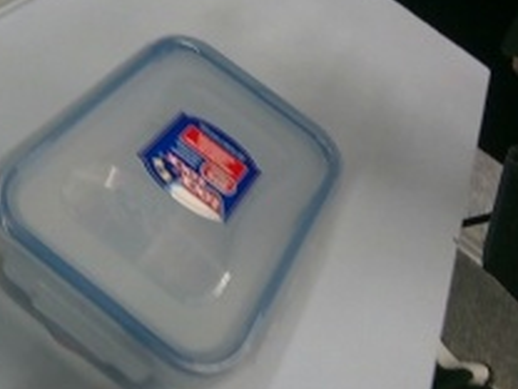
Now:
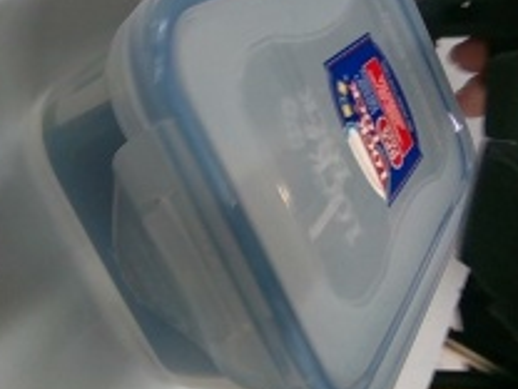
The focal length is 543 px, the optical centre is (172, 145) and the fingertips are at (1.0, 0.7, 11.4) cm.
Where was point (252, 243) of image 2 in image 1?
[93, 290]
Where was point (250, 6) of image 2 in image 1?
[66, 150]
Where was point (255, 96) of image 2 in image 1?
[80, 204]
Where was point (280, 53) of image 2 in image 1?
[96, 168]
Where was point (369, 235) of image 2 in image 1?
[208, 249]
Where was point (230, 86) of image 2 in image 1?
[59, 207]
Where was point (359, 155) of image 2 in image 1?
[185, 200]
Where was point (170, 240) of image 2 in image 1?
[55, 307]
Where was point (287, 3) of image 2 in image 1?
[98, 132]
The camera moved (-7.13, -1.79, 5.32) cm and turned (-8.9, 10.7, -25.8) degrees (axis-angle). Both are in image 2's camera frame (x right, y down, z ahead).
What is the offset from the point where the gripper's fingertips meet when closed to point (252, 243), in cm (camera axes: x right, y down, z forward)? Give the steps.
In image 1: (93, 290)
Lens distortion: small
With the camera's turn undone = (93, 290) rotated by (8.9, -10.7, 25.8) degrees = (-48, 138)
Disparity in x = -48 − 252 = -300 px
Pixels from centre = -48 − 172 = -220 px
Depth = (focal length × move right − pixels from centre × move ahead) ÷ disparity = (543 × (-7.13) − (-220) × 5.32) ÷ (-300) = (-3871.59 − (-1170.4)) ÷ (-300) = -2701.19 ÷ (-300) = 9.0 cm
Right of the camera = (x − centre x) × depth ÷ focal length = (252 − 172) × 9.0 ÷ 543 = 1.3 cm
Down from the camera = (y − centre y) × depth ÷ focal length = (243 − 145) × 9.0 ÷ 543 = 1.6 cm
Offset = (right, down, depth) − fingertips = (1.3, 1.6, 9.0) − (1.0, 0.7, 11.4) = (0.3, 0.9, -2.4) cm
Between the fingers? maybe
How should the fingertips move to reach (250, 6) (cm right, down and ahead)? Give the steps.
In image 1: (66, 150)
Lens distortion: small
With the camera's turn undone = (66, 150) rotated by (8.9, -10.7, 25.8) degrees = (-15, -8)
Disparity in x = -15 − 250 = -265 px
Pixels from centre = -15 − 172 = -187 px
Depth = (focal length × move right − pixels from centre × move ahead) ÷ disparity = (543 × (-7.13) − (-187) × 5.32) ÷ (-265) = (-3871.59 − (-994.84)) ÷ (-265) = -2876.75 ÷ (-265) = 10.9 cm
Right of the camera = (x − centre x) × depth ÷ focal length = (250 − 172) × 10.9 ÷ 543 = 1.6 cm
Down from the camera = (y − centre y) × depth ÷ focal length = (6 − 145) × 10.9 ÷ 543 = -2.8 cm
Offset = (right, down, depth) − fingertips = (1.6, -2.8, 10.9) − (1.0, 0.7, 11.4) = (0.6, -3.5, -0.5) cm
Between the fingers? no
